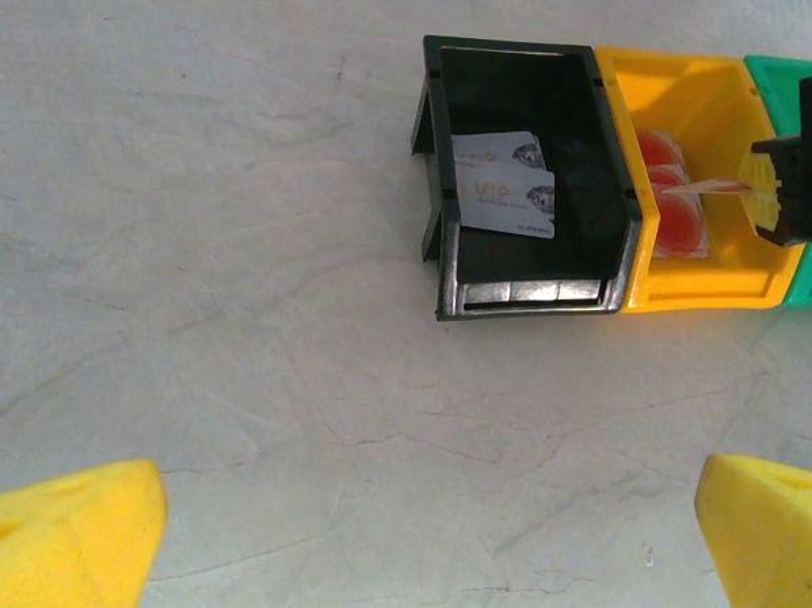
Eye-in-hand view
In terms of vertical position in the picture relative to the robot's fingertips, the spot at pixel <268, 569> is further down.
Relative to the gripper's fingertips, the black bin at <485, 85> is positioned 4.2 centimeters to the right, 3.4 centimeters up and 33.1 centimeters forward.
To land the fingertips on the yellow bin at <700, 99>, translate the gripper 21.4 centimeters to the right, 2.2 centimeters up and 36.5 centimeters forward.
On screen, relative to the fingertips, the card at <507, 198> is higher.
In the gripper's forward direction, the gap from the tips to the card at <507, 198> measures 31.1 centimeters.
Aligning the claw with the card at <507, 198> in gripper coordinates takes 6.0 centimeters to the right and 4.2 centimeters down.
